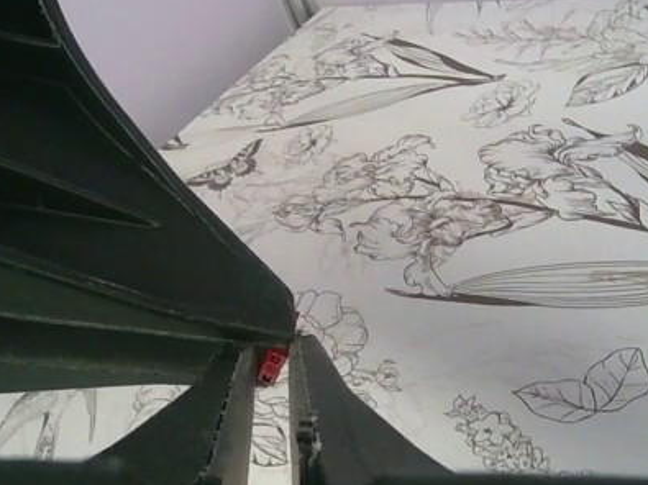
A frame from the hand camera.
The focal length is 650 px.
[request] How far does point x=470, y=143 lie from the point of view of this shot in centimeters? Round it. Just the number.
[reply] 52
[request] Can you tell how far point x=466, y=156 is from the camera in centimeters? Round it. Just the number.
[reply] 51
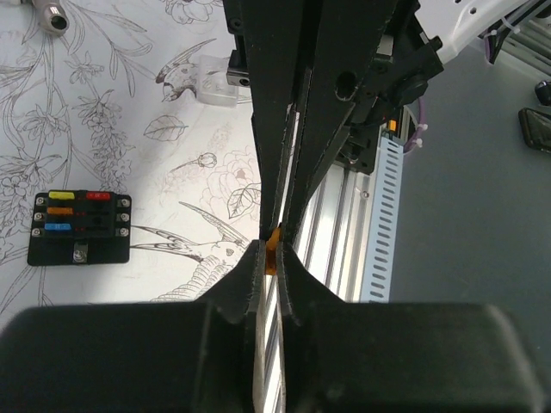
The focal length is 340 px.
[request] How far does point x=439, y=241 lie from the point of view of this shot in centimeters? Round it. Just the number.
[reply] 46
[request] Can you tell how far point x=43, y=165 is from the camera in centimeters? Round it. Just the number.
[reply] 33
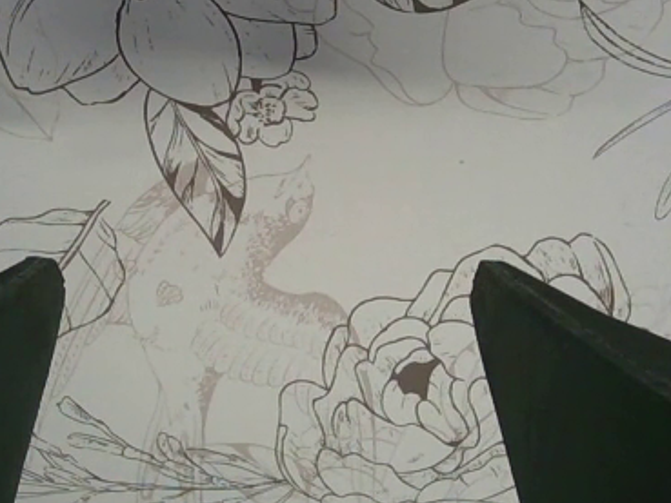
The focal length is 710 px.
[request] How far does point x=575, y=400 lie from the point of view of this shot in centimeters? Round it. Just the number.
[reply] 10
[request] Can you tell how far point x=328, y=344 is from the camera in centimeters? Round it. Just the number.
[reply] 23
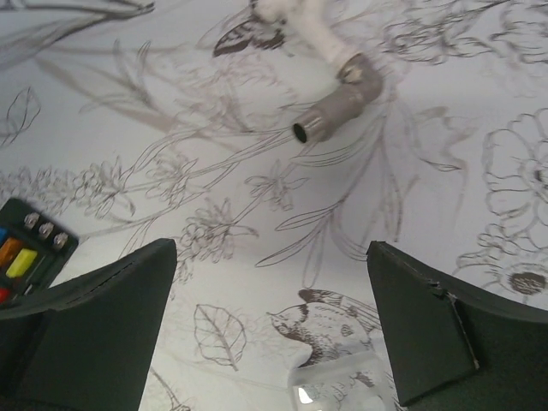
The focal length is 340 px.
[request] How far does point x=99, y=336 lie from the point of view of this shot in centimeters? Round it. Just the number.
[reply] 9
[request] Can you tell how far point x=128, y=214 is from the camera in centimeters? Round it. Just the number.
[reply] 26
